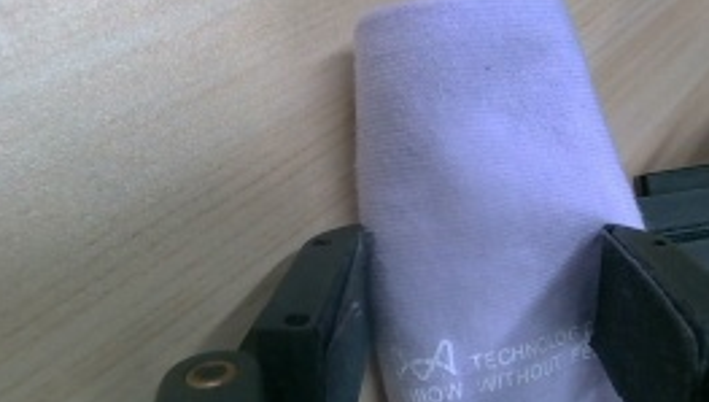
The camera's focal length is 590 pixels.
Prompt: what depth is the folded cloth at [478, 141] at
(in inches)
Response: 3.5 inches.

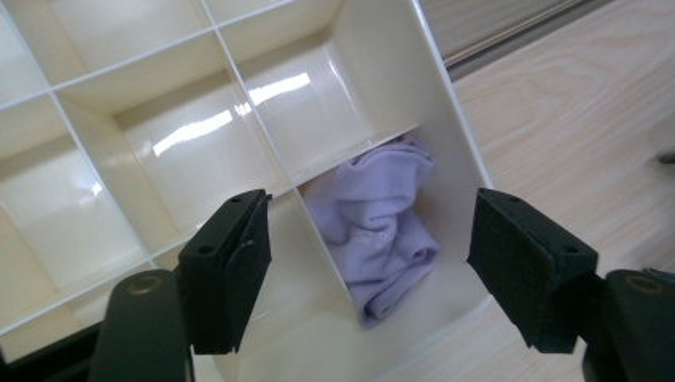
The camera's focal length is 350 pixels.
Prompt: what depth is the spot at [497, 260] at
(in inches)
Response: 3.4 inches.

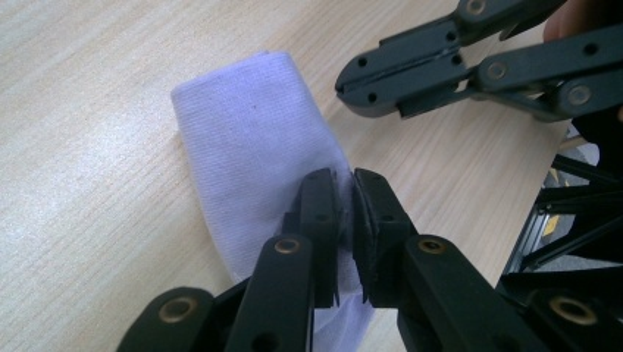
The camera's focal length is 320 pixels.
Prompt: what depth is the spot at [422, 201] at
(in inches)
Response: 6.1 inches.

